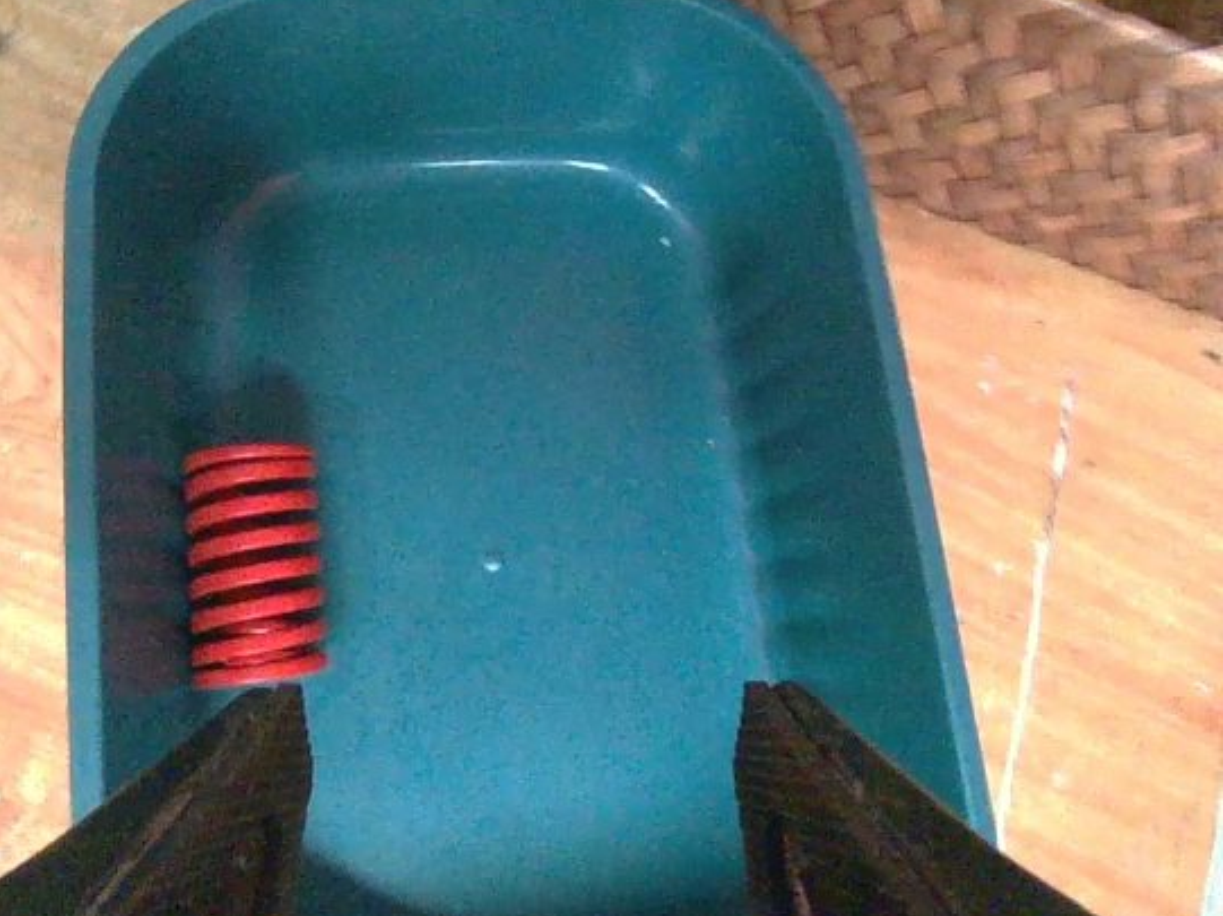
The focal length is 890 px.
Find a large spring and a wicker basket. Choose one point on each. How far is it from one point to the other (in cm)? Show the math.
Large spring: pixel (256, 566), depth ≈ 19.2 cm
Wicker basket: pixel (1043, 114), depth ≈ 21.0 cm
Difference in the image plane ≈ 21.2 cm
Depth difference = 21.0 - 19.2 = 1.8 cm
Straight-line distance = sqrt(difference in the image plane^2 + depth difference^2) = sqrt(21.2^2 + 1.8^2) = 21.3 cm
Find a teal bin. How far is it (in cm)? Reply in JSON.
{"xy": [839, 272], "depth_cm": 19.4}
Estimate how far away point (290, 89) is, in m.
0.203
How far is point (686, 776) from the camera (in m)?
0.221
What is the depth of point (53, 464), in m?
0.216
